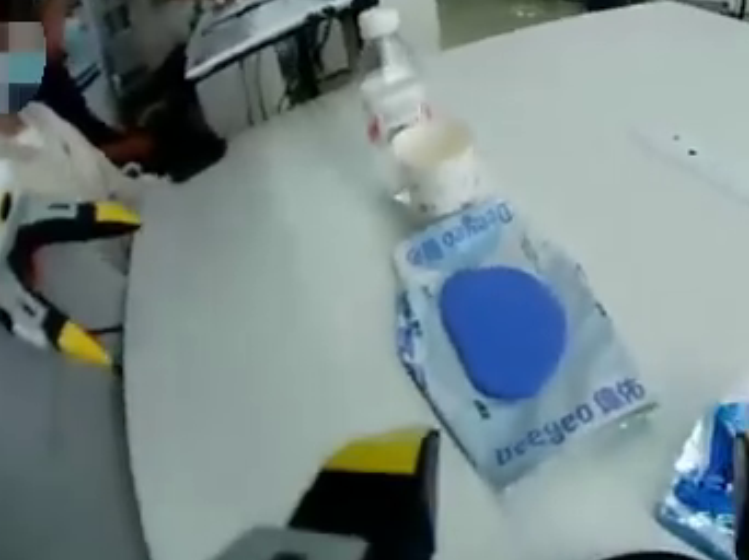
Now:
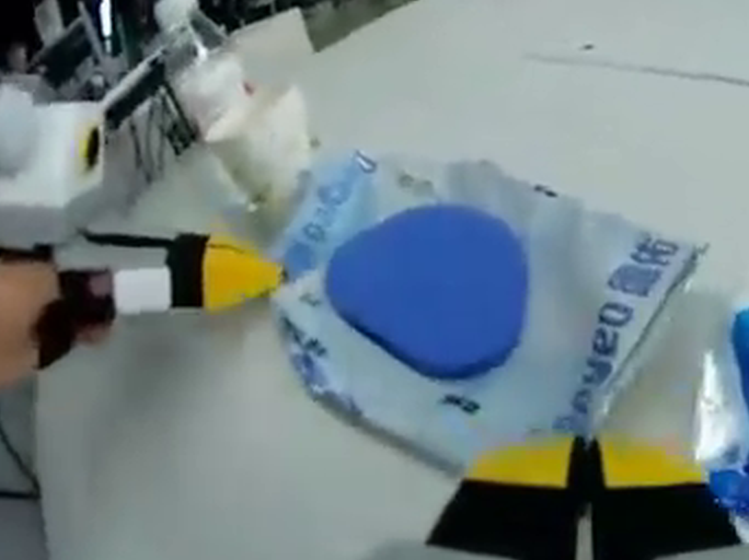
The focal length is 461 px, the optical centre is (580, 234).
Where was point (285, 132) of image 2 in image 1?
[461, 171]
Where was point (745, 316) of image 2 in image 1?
[725, 407]
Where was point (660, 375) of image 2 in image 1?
[671, 420]
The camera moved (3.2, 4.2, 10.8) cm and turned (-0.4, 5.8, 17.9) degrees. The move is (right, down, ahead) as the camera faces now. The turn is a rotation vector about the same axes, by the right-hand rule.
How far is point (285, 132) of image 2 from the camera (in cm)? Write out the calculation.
Match in image 1: (461, 171)
Lens distortion: too large to triangulate
Depth ≈ 21.2 cm
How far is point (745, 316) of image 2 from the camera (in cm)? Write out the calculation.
Match in image 1: (725, 407)
Lens distortion: too large to triangulate
Depth ≈ 11.8 cm
